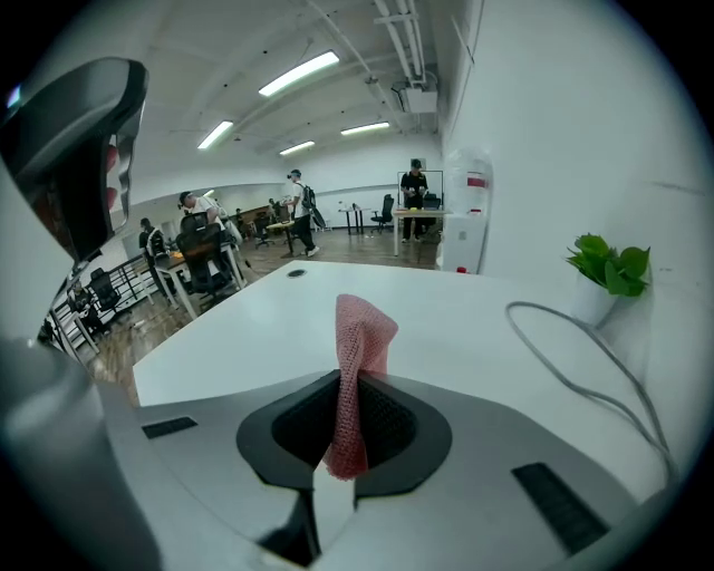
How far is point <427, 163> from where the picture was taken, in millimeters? 3690 mm
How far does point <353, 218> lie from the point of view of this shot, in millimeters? 5142 mm
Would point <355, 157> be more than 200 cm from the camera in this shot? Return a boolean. true
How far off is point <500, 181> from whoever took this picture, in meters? 0.722 m
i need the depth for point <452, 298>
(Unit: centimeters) 33.6 cm
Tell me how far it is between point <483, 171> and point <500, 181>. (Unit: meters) 0.194 m
